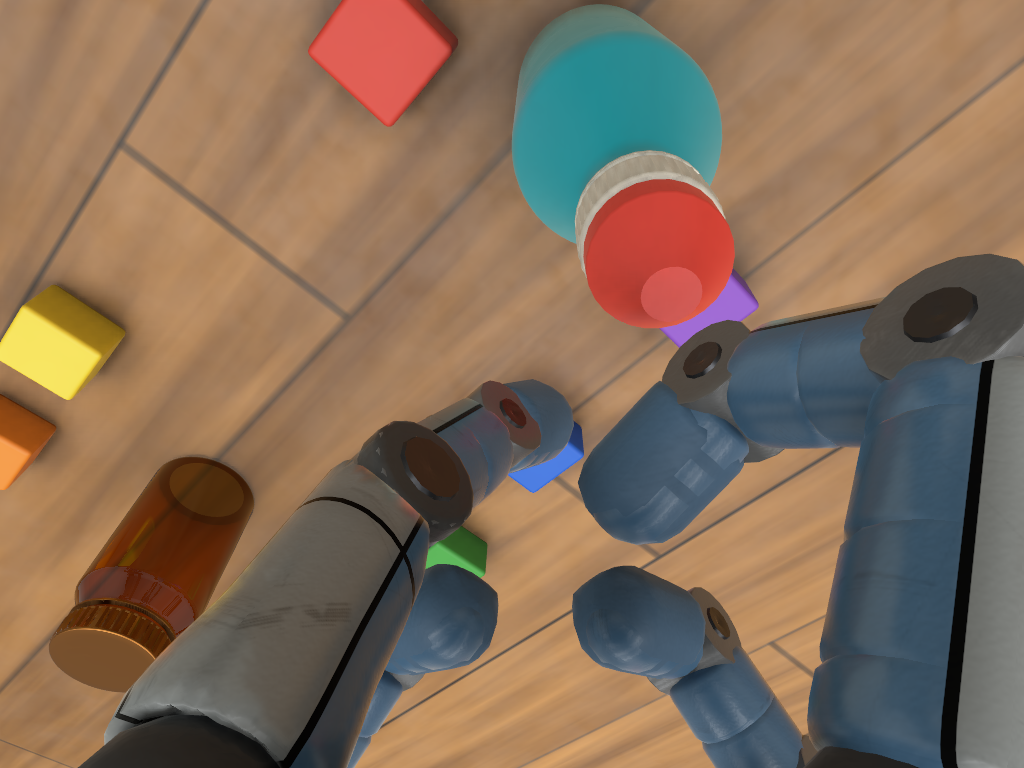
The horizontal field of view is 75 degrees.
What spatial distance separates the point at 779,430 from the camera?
0.075 metres

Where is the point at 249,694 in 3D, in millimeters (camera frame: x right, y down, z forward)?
(-18, 22, 47)

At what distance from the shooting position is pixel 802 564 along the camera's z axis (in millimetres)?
485

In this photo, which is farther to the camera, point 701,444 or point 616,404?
point 616,404

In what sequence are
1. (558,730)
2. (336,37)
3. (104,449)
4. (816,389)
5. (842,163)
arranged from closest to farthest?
(816,389) → (336,37) → (842,163) → (104,449) → (558,730)

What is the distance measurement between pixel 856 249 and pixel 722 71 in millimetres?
121

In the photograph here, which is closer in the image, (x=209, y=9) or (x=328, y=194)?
(x=209, y=9)

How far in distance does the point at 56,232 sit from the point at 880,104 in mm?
423

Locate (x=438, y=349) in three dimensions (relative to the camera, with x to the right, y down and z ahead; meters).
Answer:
(-0.043, -0.020, 0.391)

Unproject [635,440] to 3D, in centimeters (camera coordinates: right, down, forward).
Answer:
(1.6, 0.7, 8.4)

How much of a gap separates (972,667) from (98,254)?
421 mm

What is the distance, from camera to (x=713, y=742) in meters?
0.107

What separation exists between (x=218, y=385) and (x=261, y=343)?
4.5cm

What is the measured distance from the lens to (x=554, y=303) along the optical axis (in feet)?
1.222

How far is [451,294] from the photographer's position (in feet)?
1.218

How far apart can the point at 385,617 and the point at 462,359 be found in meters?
0.336

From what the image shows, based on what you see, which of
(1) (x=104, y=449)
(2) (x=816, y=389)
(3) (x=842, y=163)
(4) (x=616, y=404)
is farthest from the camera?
(1) (x=104, y=449)

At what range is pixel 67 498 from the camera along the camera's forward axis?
46.9 cm

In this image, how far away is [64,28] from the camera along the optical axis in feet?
0.991

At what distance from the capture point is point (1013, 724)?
3.9 cm

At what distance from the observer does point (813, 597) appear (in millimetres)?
505

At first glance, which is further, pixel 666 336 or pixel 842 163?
pixel 666 336
